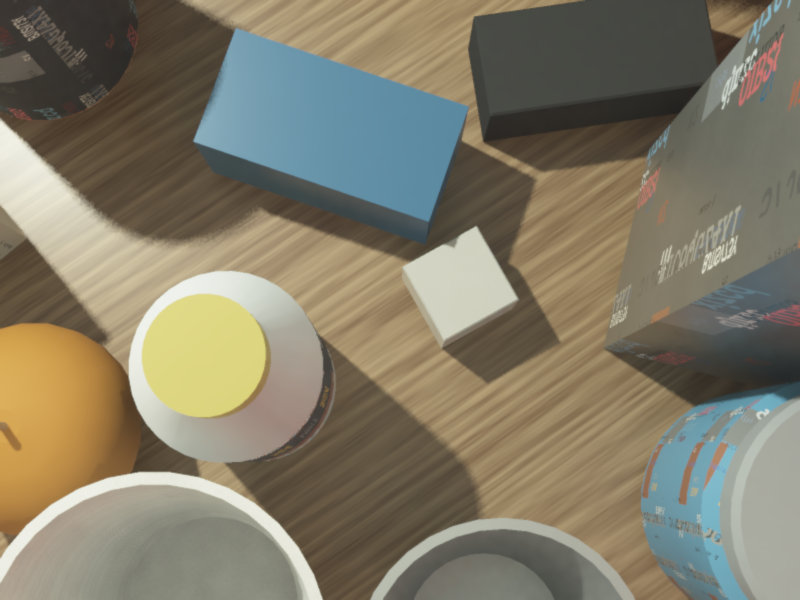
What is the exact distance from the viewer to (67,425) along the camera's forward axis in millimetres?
360

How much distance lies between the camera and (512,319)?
42.1 centimetres

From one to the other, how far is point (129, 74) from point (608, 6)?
167 millimetres

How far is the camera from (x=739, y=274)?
0.834 ft

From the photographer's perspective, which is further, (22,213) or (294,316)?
(22,213)

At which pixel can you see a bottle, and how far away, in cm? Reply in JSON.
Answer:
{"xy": [231, 370], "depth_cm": 29.6}

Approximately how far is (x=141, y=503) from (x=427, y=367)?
117mm

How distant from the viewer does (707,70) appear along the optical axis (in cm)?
39.7

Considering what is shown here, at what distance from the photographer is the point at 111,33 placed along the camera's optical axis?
0.40 metres

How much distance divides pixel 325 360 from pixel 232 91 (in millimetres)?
94

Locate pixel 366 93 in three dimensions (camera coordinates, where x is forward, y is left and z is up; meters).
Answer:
(0.387, 0.011, 0.065)

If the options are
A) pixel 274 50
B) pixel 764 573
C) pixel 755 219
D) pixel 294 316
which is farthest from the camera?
pixel 274 50

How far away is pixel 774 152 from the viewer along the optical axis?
250mm

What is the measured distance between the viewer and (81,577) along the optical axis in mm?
359

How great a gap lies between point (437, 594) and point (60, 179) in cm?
19.2

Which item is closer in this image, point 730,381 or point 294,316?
point 294,316

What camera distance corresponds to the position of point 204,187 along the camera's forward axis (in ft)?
1.40

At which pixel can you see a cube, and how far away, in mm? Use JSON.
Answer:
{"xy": [459, 287], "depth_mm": 395}

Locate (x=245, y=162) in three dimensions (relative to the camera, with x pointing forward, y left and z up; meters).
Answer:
(0.390, 0.049, 0.044)
